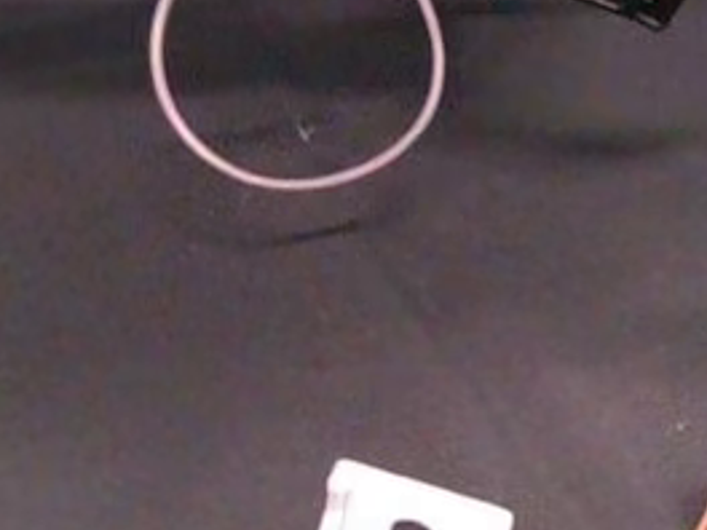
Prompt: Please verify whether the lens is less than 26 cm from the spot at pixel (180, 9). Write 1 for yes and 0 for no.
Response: 0

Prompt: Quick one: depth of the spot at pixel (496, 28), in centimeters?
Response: Close to 40.6 cm.

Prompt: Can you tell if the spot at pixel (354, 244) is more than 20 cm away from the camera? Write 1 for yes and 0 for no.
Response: 1

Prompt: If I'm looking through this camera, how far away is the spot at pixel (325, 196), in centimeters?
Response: That's 32.6 cm.

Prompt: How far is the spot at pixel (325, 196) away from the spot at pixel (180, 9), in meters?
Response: My estimate is 0.117 m.

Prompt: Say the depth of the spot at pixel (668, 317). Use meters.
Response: Somewhere near 0.302 m.

